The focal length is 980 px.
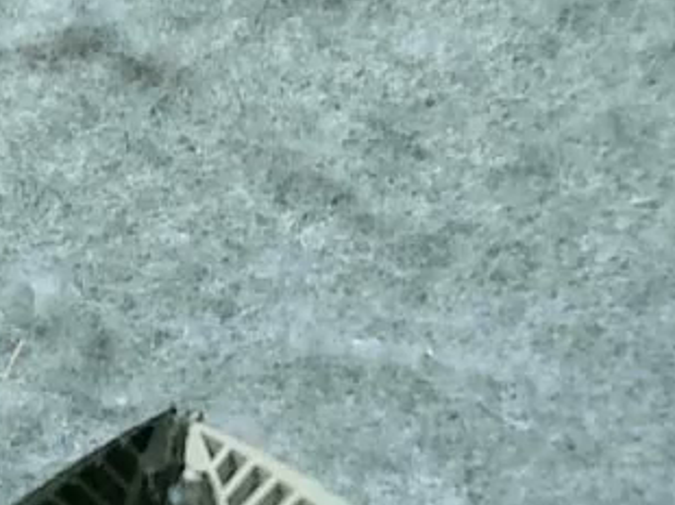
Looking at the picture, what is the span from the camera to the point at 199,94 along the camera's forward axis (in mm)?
143

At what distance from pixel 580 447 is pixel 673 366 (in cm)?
1.6

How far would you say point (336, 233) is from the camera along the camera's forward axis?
139 mm

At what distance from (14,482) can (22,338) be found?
2.1 centimetres

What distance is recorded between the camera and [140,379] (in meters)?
0.138

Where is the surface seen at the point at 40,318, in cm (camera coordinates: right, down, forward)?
(-4.3, 1.0, 14.0)

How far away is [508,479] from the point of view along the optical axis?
13.4 centimetres

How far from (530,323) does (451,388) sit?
1.4 cm

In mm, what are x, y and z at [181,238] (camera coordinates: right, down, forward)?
(-22, -2, 140)

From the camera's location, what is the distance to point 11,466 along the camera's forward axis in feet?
0.449

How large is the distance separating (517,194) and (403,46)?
0.086 feet

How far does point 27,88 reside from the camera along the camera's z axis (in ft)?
0.473

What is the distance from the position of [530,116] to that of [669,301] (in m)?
0.031

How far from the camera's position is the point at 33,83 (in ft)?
0.474

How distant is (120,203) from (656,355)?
7.7 cm

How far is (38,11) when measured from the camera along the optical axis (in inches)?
5.74

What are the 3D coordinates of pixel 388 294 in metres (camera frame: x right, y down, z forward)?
(0.007, 0.006, 0.138)

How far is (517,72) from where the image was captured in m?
0.142
